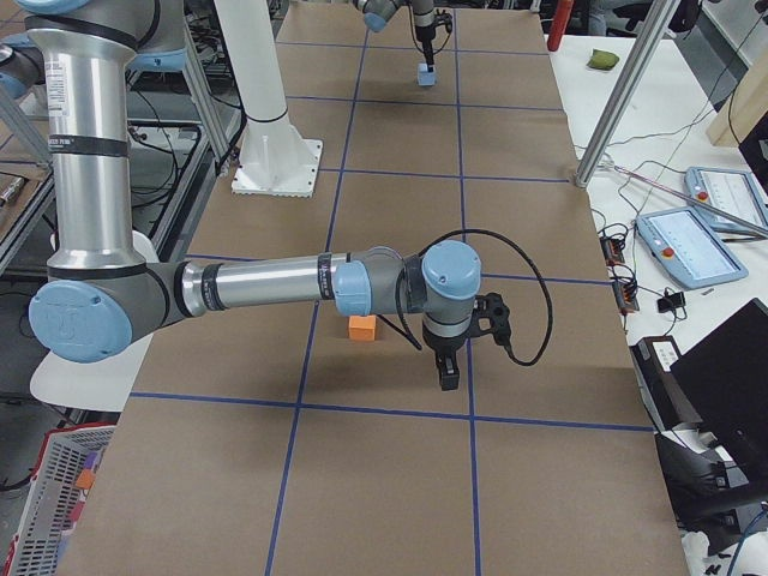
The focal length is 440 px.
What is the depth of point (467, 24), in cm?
206.1
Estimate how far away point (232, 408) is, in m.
1.02
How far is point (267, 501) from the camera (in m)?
0.91
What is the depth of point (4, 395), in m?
1.78
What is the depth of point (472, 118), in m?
1.65
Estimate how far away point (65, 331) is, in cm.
56.6
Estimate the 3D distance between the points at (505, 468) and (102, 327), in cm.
80.1
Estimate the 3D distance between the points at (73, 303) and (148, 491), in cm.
55.6
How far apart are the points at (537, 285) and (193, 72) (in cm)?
109.7
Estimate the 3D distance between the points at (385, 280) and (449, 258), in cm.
8.6
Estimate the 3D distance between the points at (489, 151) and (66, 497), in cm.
194.5
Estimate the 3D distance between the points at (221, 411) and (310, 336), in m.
0.27
